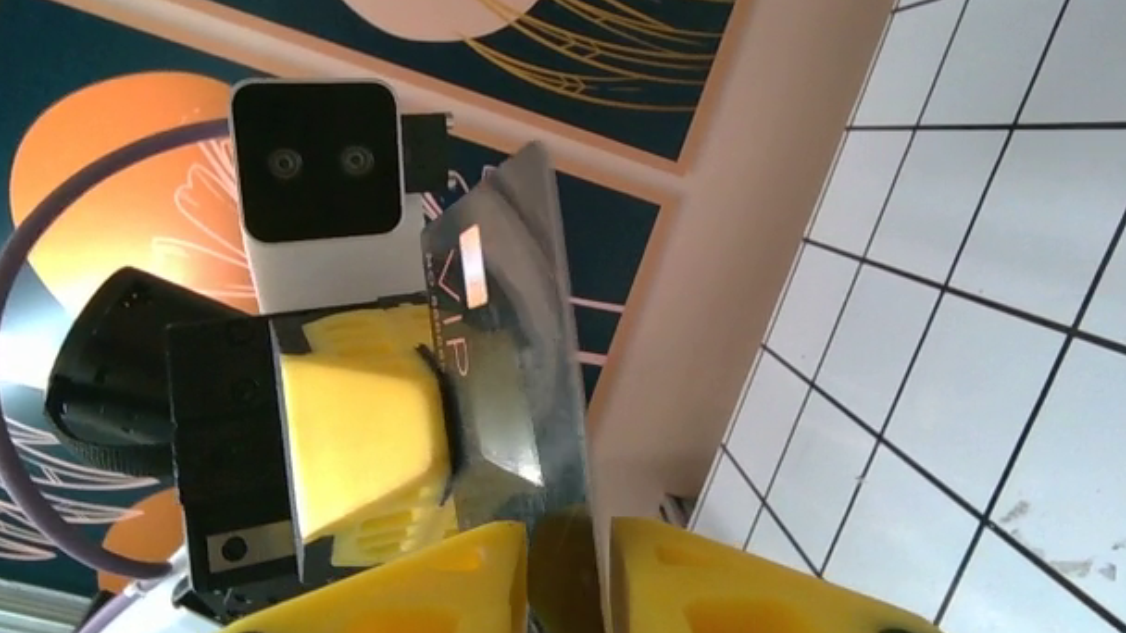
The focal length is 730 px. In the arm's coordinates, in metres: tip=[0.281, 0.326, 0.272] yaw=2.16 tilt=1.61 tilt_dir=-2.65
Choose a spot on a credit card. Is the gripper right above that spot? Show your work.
Credit card: pixel (510, 335)
Where the gripper would land: (571, 557)
Offset right in the picture: about 0.022 m, ignoring height (the point only appears left of the landing spot because of the viewpoint)
Offset up in the picture: about 0.009 m
Picture right, in the arm's axes = (cos(yaw), sin(yaw)) = (cos(2.16), sin(2.16)) = (-0.556, 0.831)
Picture up, in the arm's axes = (-sin(yaw), cos(yaw)) = (-0.831, -0.556)
Move = offset right * picture right + offset up * picture up = 0.022 * (-0.556, 0.831) + 0.009 * (-0.831, -0.556) = (-0.020, 0.013) m
New position = tip + move = (0.281, 0.326) + (-0.020, 0.013) = (0.261, 0.339) m
Length of the move = sqrt((-0.020)^2 + 0.013^2) = 0.024 m
Lined up (within 0.02 m)? 0.024 >= 0.02, so no
